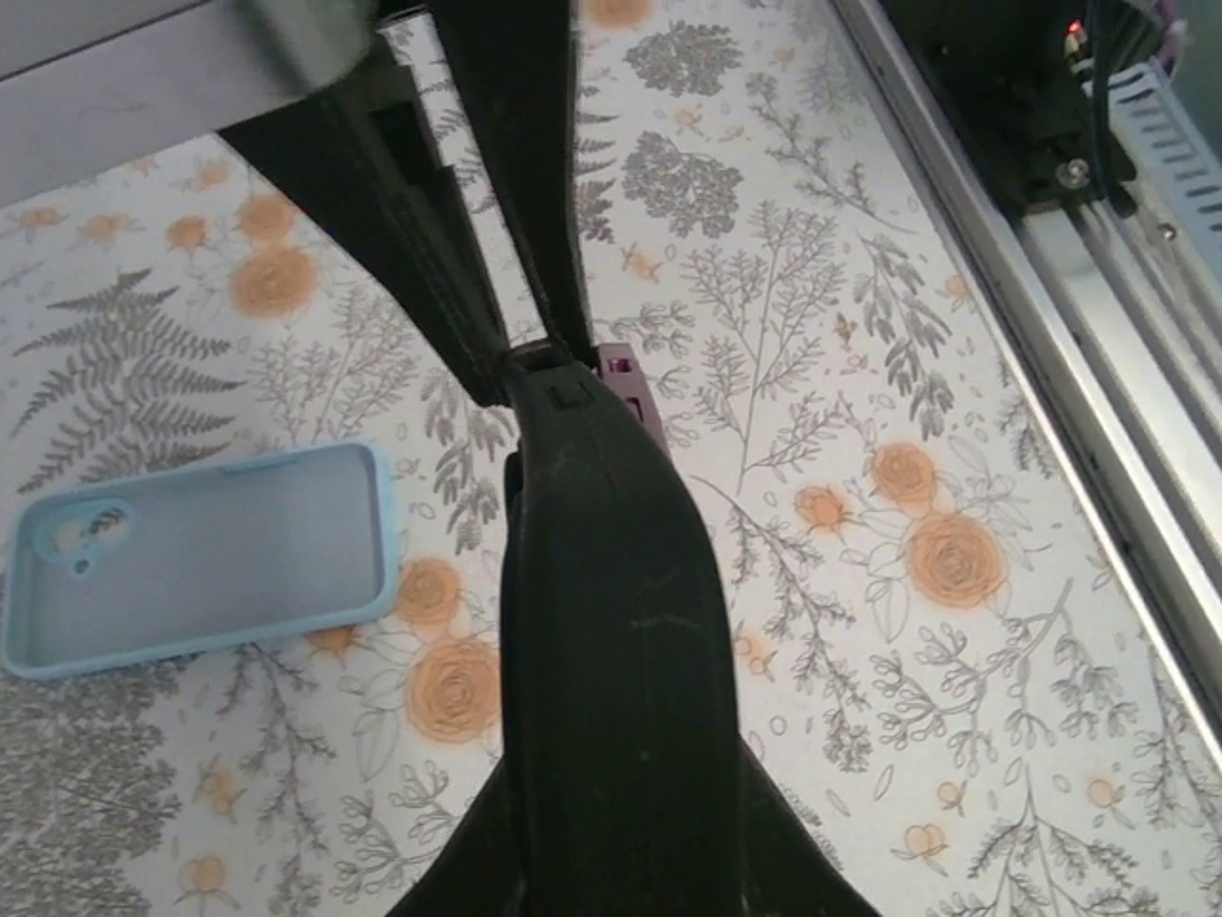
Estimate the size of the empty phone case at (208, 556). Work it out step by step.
True span ≈ 15.7 cm
Opposite edges: (4, 593), (395, 523)
Apparent span = √((395 − 4)² + (593 − 523)²) = 397 px
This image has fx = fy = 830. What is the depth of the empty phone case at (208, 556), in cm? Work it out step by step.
Distance = focal length × true span ÷ apparent span = 830 × 15.7 ÷ 397 = 32.8 cm
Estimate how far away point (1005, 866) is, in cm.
28.8
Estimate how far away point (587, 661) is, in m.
0.062
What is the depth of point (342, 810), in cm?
29.7
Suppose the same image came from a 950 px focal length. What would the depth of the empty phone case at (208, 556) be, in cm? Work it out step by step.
Distance = focal length × true span ÷ apparent span = 950 × 15.7 ÷ 397 = 37.6 cm
